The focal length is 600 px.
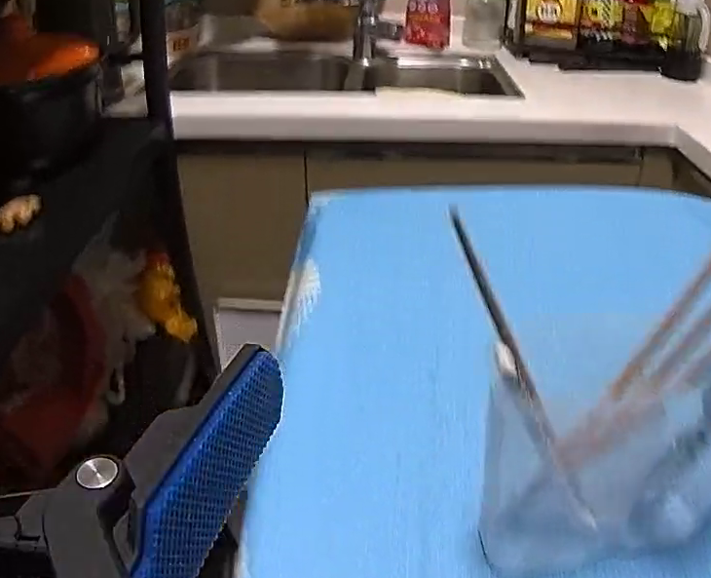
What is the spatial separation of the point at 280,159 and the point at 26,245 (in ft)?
1.496

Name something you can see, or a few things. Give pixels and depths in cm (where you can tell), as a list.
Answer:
- bright blue mat [408,524]: 36.4 cm
- steel sink [330,76]: 121.5 cm
- clear plastic utensil holder [583,485]
- dark-handled utensil [496,310]

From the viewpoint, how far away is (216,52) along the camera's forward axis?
4.188 feet

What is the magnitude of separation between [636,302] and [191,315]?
749mm

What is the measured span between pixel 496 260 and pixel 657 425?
14.37 inches

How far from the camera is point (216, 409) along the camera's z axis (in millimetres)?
101

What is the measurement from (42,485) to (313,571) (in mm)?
416

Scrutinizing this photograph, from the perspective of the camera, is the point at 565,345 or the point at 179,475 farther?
the point at 565,345

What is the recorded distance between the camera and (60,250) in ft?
1.849

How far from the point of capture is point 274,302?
1.043 metres

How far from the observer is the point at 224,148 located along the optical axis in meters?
0.905

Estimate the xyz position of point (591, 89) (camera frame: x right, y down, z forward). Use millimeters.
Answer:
(431, -367, 1000)

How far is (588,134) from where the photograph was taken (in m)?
0.855

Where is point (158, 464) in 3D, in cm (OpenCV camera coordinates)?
(-3.2, 2.8, 8.8)

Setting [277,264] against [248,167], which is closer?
[248,167]

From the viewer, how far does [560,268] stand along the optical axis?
1.929 feet

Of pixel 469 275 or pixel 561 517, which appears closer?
pixel 561 517

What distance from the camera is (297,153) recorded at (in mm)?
902
